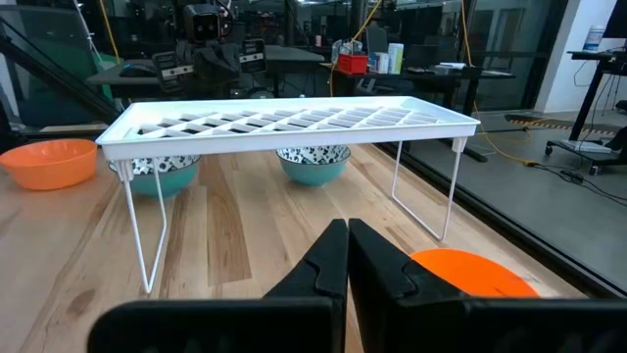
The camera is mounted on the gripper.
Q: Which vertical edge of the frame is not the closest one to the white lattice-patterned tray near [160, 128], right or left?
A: Right
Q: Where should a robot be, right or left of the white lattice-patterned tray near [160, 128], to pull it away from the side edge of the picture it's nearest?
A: Right
